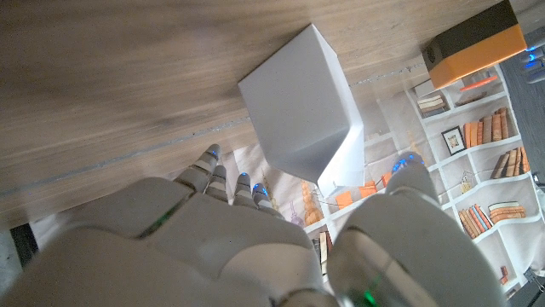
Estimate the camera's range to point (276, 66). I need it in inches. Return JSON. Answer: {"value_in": 6.0}
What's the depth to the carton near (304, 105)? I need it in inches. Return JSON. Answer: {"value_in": 5.7}
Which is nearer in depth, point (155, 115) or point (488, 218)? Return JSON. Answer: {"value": "point (155, 115)"}
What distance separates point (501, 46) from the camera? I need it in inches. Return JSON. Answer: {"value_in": 9.6}
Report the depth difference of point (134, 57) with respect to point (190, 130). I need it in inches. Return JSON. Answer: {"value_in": -5.6}
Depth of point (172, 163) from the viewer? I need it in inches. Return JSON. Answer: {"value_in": 15.2}
